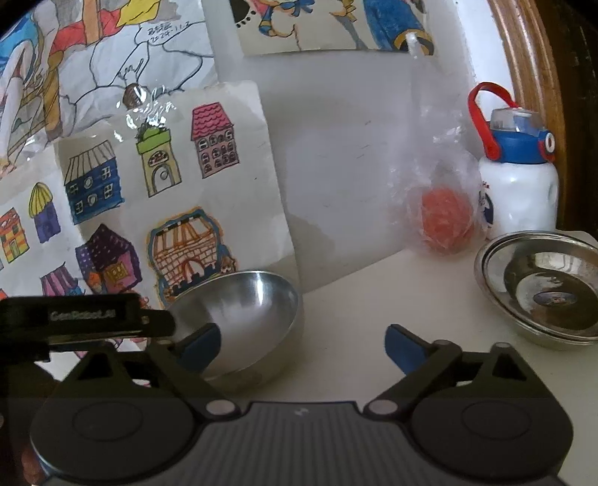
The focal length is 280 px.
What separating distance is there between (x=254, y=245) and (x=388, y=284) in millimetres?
137

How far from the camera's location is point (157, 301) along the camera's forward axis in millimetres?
240

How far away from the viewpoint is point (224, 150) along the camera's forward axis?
223 millimetres

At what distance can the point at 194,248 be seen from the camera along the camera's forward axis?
0.241 metres

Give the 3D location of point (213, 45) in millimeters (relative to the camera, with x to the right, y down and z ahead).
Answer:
(-78, -189, 182)

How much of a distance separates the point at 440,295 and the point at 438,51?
315 millimetres

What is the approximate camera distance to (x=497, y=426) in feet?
0.131

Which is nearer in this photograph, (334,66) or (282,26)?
(282,26)

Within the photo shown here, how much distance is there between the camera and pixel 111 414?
0.144 feet

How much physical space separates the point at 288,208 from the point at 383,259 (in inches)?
4.98

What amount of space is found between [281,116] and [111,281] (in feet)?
0.729

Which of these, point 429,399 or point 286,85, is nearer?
point 429,399

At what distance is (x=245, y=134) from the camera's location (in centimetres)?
22.3

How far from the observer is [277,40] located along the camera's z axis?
199 millimetres

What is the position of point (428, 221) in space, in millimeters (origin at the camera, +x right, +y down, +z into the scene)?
(133, -40, 270)

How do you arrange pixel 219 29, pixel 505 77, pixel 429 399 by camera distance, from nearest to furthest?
pixel 429 399 → pixel 219 29 → pixel 505 77

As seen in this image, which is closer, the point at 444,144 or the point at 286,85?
the point at 286,85

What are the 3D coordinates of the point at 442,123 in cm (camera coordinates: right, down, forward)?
(16.9, -16.4, 27.3)

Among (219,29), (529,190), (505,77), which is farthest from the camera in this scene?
(505,77)

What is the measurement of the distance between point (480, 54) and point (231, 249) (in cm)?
44.2

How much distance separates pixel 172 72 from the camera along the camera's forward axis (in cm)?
17.9

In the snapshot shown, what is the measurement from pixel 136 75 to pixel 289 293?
0.751 feet

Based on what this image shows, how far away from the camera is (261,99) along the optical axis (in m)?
0.217
